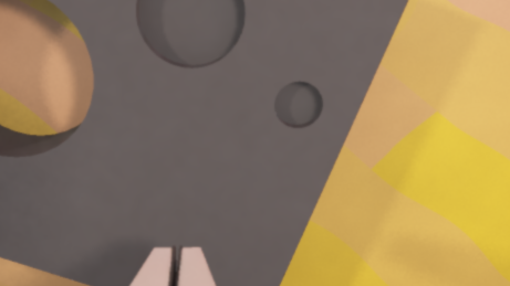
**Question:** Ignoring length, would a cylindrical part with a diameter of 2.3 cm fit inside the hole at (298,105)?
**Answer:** no

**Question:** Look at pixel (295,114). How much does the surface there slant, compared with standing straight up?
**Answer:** 90 degrees

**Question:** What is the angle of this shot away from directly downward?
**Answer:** 19 degrees

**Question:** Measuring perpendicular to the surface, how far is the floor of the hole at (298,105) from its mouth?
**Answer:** 0.4 cm

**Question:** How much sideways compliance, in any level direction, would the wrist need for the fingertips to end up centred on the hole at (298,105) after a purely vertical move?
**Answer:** 4.8 cm

